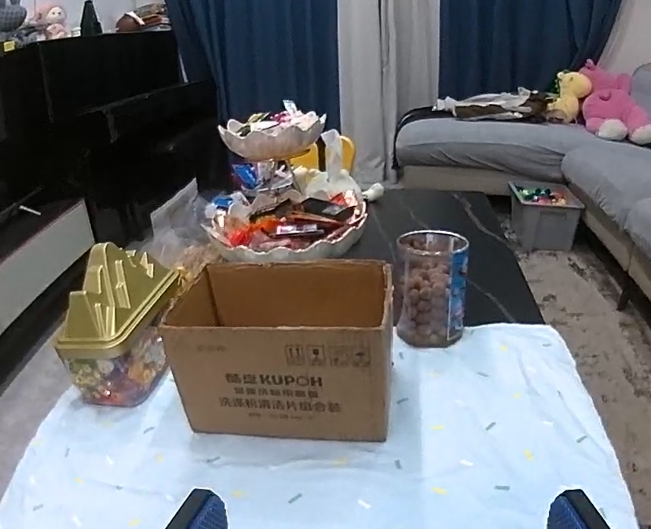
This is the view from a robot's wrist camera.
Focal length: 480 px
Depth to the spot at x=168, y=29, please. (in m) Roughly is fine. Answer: 2.69
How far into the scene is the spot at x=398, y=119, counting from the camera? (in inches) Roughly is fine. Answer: 109
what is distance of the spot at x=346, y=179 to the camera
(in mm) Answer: 1140
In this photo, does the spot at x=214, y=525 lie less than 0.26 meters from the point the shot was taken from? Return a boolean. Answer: True
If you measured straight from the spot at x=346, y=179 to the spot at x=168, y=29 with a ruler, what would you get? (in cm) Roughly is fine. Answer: 228
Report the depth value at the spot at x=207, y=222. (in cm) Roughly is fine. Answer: 93
